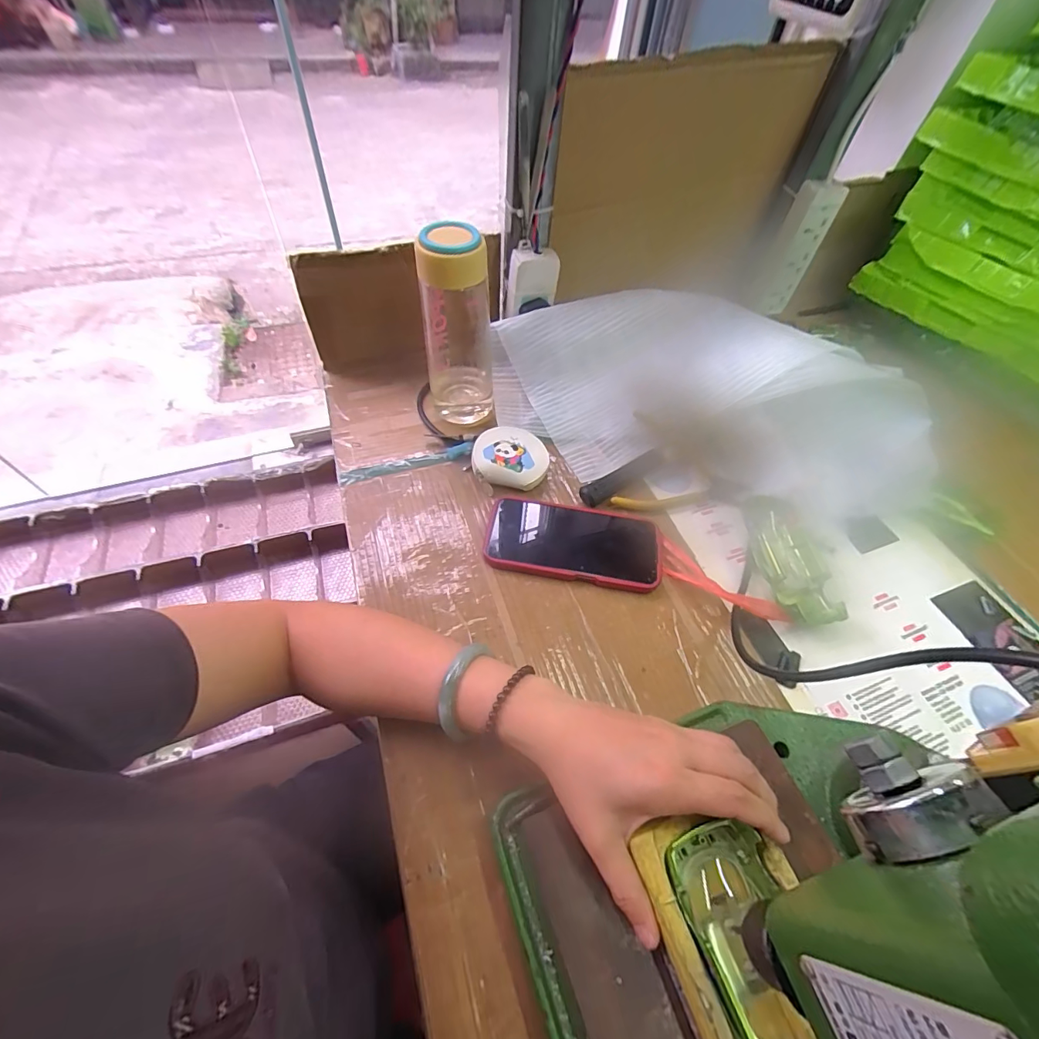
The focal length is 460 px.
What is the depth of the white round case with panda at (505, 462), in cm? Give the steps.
Opposite edges: (471, 460), (550, 460)
Real size ≈ 8.5 cm
Size in pixels = 550 - 471 = 79 px
Distance = focal length × real size / size in pixels = 460 × 8.5 / 79 = 49.5 cm
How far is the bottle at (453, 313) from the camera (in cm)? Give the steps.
Opposite edges: (448, 221), (467, 431)
Real size ≈ 22.3 cm
Size in pixels = √((467 - 448)² + (431 - 221)²) = 211 px
Distance = focal length × real size / size in pixels = 460 × 22.3 / 211 = 48.6 cm
